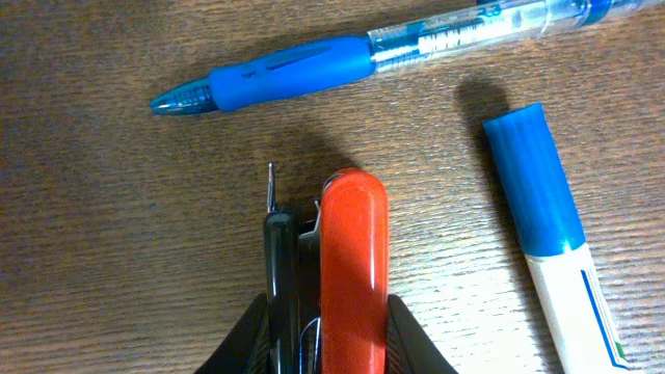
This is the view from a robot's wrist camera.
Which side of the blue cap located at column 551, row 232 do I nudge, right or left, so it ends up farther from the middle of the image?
left

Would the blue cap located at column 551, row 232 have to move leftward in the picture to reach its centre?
yes

